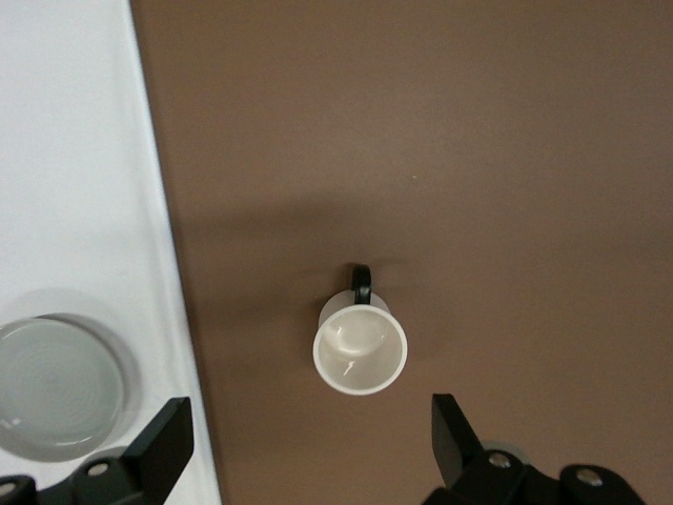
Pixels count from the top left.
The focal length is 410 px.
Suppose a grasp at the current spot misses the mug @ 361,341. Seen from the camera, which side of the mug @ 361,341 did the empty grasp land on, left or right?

Left.

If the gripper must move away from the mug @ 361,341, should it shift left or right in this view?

Left.

